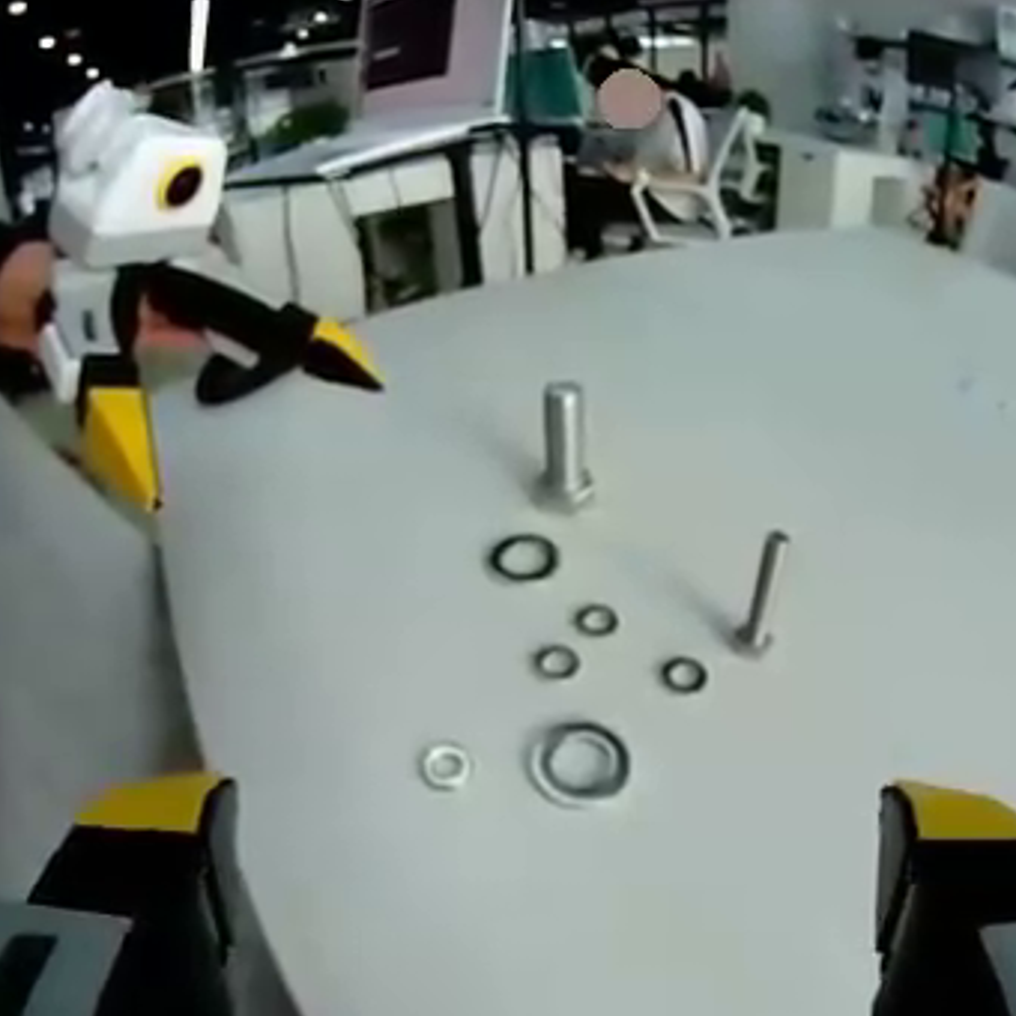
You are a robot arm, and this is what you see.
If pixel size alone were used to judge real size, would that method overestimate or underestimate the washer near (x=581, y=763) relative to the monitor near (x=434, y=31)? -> overestimate
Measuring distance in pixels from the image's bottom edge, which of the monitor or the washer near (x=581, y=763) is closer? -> the washer
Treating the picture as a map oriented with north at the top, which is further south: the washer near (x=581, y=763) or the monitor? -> the washer
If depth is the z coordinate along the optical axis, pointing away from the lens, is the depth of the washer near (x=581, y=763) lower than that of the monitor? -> yes
